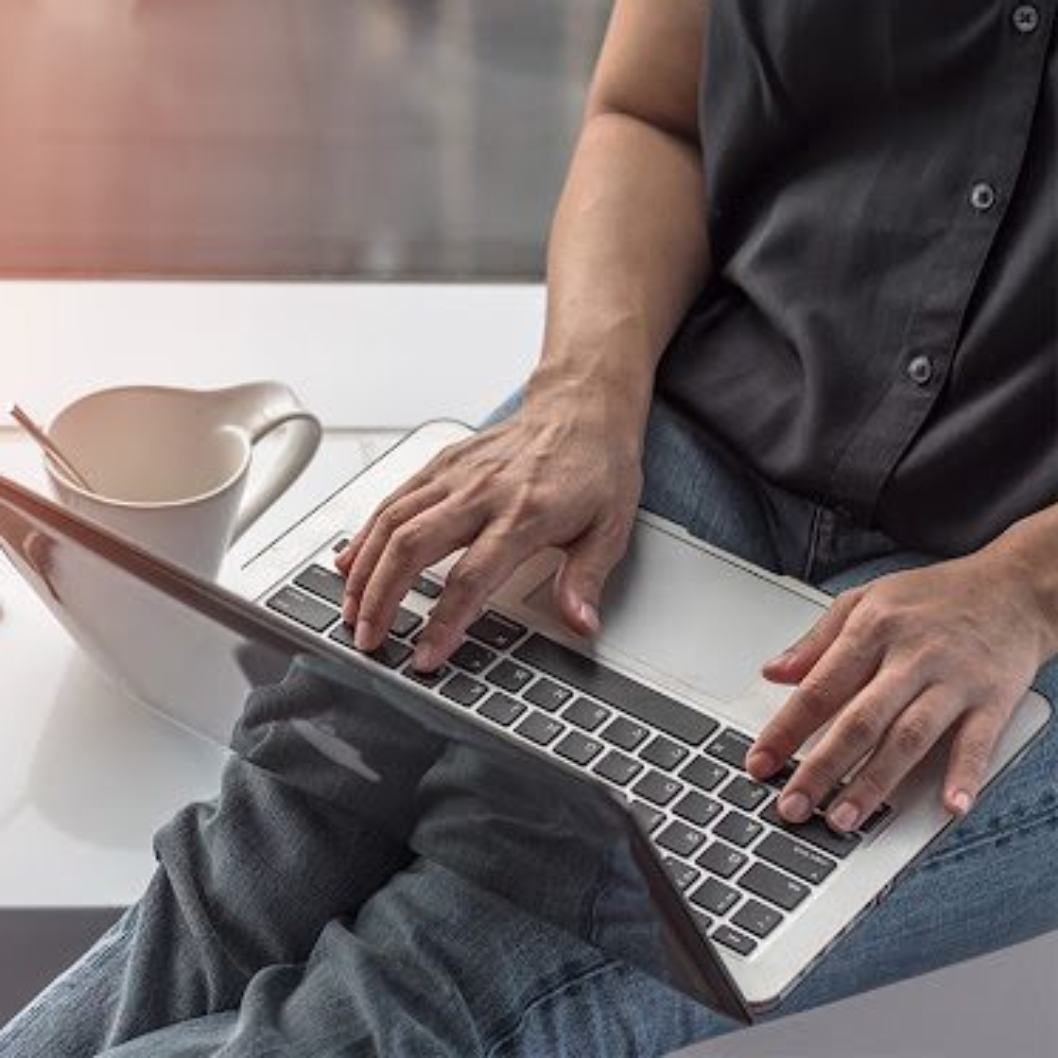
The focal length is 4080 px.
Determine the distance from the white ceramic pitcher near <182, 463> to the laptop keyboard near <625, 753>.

About 1.1 ft.

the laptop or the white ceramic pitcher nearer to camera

The laptop.

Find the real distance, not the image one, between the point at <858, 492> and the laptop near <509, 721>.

About 0.6 ft.

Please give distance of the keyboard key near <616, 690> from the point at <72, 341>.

About 1.8 ft.

